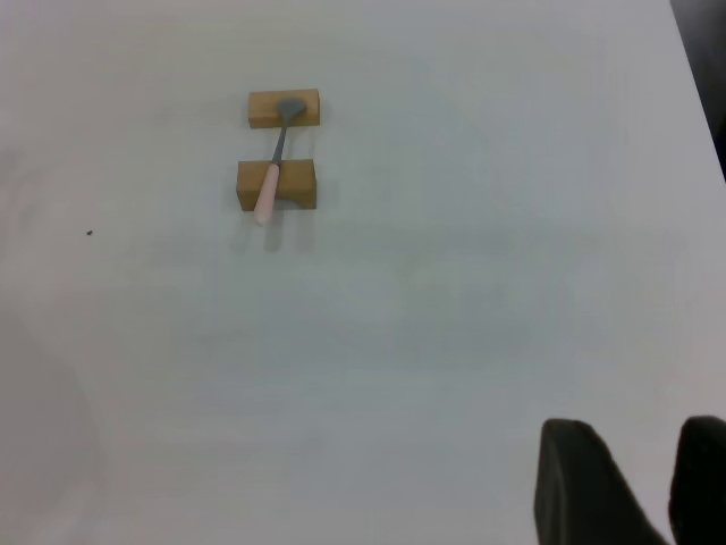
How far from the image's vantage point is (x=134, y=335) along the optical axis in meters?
0.512

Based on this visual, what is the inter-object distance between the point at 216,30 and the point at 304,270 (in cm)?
28.2

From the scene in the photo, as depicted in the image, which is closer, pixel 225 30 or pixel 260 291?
pixel 260 291

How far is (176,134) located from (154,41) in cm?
11.8

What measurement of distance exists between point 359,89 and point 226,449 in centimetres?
34.2

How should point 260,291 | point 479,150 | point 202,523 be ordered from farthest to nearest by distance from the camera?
point 479,150
point 260,291
point 202,523

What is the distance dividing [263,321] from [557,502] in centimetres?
42.7

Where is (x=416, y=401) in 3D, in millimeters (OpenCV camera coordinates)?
(41, 86, 485)

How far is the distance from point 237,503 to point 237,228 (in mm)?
215

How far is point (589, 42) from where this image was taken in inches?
25.78

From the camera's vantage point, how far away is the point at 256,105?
602 mm

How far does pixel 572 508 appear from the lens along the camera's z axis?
9.4 centimetres

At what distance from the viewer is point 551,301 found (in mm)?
522

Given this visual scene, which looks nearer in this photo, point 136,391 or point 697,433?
point 697,433

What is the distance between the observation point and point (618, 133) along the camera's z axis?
60.1 centimetres

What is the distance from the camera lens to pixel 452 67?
64.1 centimetres

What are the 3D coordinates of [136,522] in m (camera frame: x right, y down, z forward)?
(-0.142, 0.157, 0.448)

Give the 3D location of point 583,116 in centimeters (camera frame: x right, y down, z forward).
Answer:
(19.8, -14.3, 61.1)

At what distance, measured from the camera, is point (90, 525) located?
0.447 meters

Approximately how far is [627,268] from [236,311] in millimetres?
302

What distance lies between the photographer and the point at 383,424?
47.7cm

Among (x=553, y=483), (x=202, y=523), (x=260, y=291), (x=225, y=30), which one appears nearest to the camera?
(x=553, y=483)
